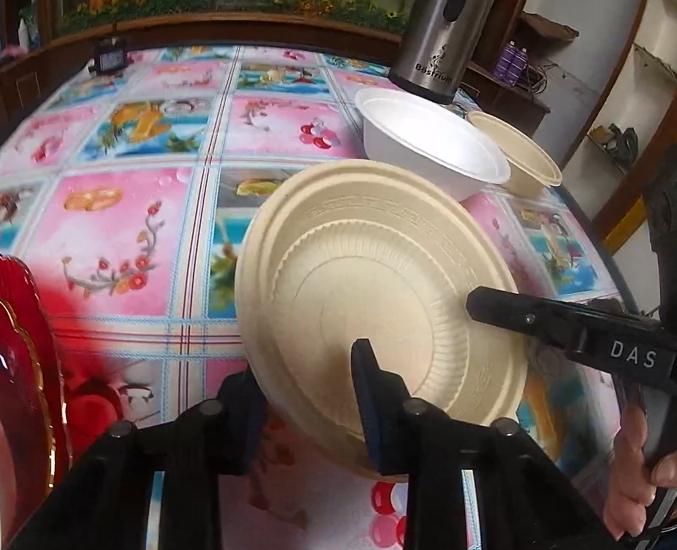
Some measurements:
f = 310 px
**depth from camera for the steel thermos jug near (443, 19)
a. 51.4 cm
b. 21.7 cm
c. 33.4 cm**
c

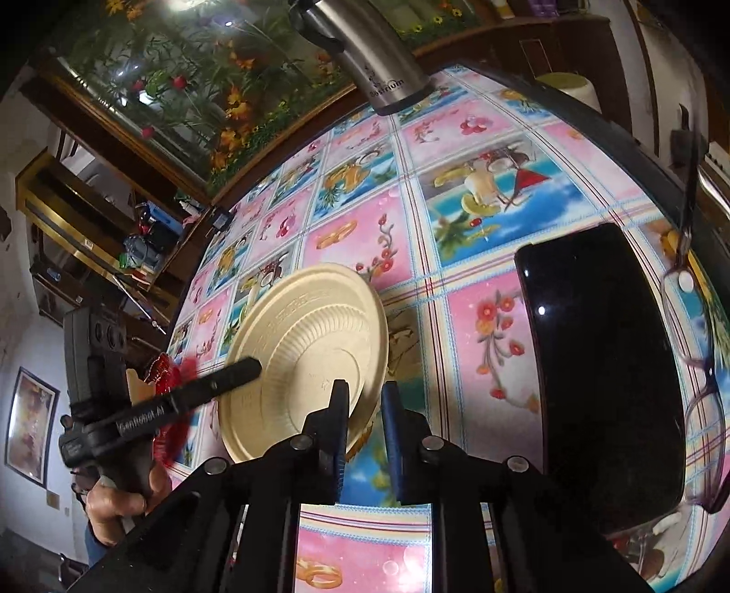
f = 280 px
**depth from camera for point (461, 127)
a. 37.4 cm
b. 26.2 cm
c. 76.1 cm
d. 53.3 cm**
b

